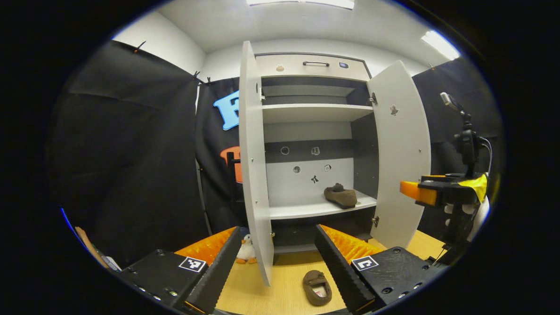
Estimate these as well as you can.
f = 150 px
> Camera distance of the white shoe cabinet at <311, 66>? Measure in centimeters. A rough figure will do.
Approximately 50 centimeters.
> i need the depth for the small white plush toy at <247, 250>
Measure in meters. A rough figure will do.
About 0.55 meters from the camera.
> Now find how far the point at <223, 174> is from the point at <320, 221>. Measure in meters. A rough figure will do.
I get 0.72 meters.
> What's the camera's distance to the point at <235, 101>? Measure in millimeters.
Around 992 millimeters.
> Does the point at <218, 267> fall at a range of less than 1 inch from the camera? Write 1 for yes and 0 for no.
0
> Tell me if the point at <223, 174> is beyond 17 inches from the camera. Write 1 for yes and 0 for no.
1
